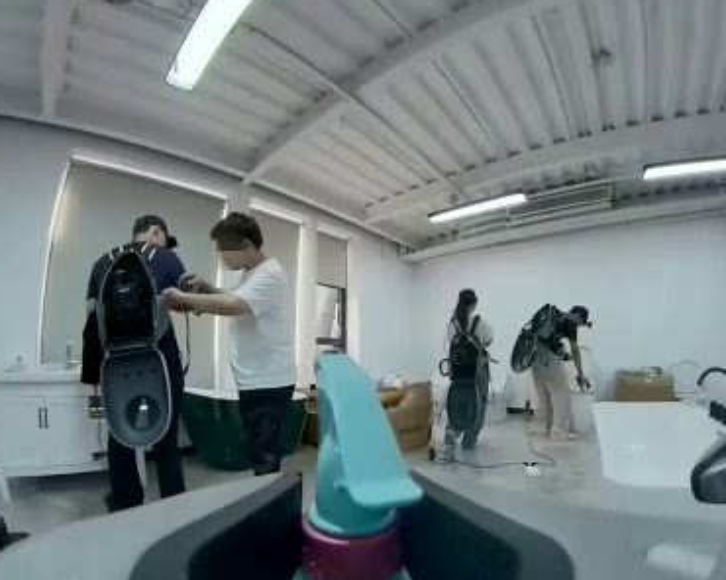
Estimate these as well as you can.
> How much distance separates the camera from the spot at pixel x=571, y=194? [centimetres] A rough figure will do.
Around 315 centimetres.
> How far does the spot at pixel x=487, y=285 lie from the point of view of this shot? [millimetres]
I'd say 4334 millimetres.
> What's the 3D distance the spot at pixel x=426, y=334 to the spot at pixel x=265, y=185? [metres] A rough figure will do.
I'd say 3.34 metres.
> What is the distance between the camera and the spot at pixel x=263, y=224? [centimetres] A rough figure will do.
The depth is 335 centimetres.
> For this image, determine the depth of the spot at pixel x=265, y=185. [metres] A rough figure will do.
3.13 metres.
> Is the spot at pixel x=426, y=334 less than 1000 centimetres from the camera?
yes
